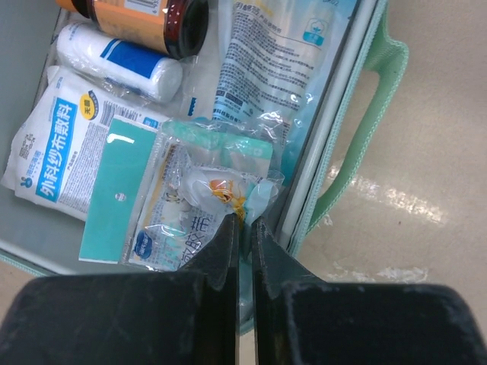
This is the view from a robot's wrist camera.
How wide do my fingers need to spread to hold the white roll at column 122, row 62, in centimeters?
3 centimeters
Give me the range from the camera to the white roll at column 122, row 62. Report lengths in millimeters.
188 millimeters
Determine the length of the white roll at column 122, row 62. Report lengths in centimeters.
9 centimeters
